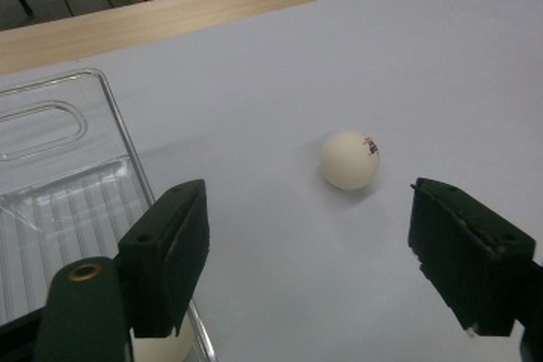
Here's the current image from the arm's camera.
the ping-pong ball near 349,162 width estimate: 0.037 m
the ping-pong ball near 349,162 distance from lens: 0.205 m
